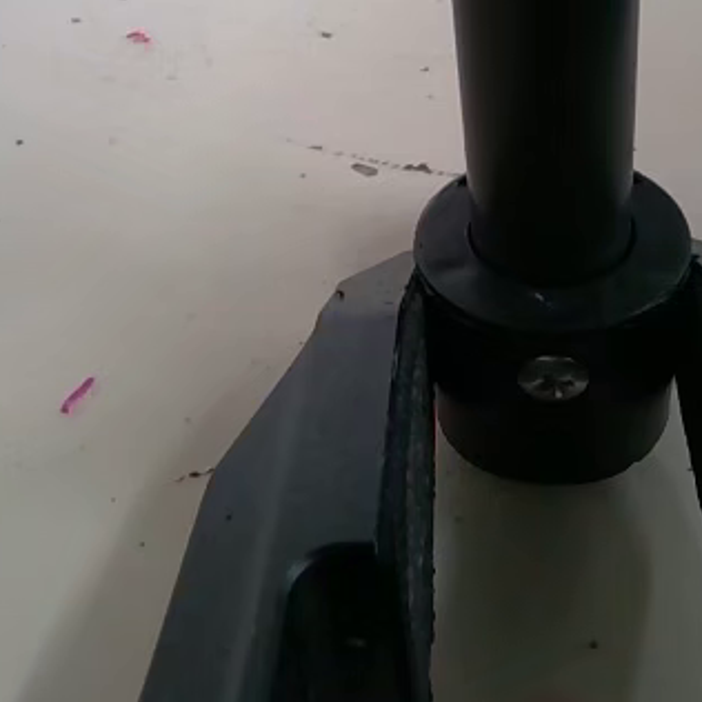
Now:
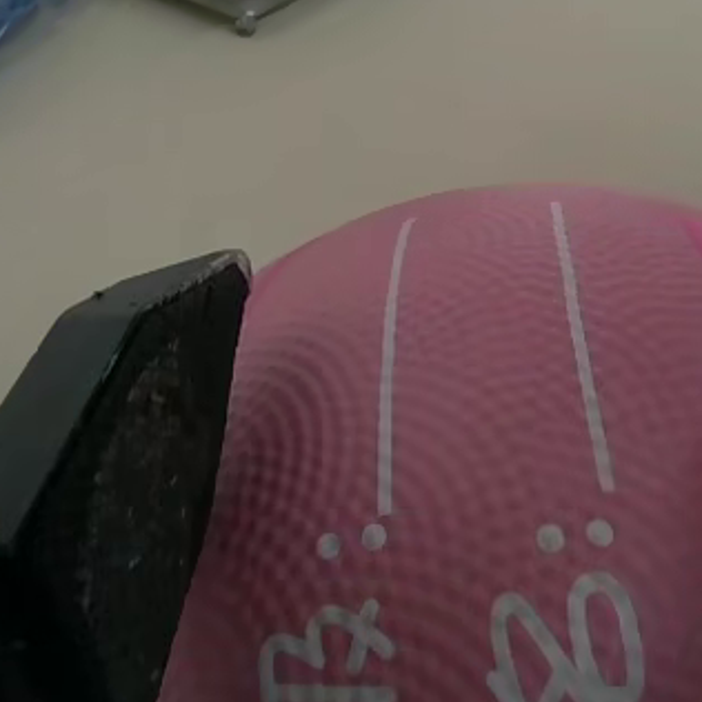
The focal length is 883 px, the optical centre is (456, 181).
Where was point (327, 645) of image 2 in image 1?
out of view
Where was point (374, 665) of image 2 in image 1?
moved
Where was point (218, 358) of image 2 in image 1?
on the gripper
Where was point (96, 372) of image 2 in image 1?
on the gripper
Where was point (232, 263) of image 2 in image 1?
on the gripper
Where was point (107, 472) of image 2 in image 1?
on the gripper
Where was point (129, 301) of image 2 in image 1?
on the gripper
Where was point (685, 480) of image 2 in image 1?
out of view
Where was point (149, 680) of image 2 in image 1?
on the gripper
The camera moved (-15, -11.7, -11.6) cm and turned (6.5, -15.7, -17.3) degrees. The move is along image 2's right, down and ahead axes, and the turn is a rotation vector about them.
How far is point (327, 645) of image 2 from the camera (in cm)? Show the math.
Match in image 1: out of view, so can't triangulate
Depth ≈ 7.6 cm
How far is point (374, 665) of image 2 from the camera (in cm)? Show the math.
Match in image 1: it moved, so can't triangulate
Depth ≈ 7.4 cm
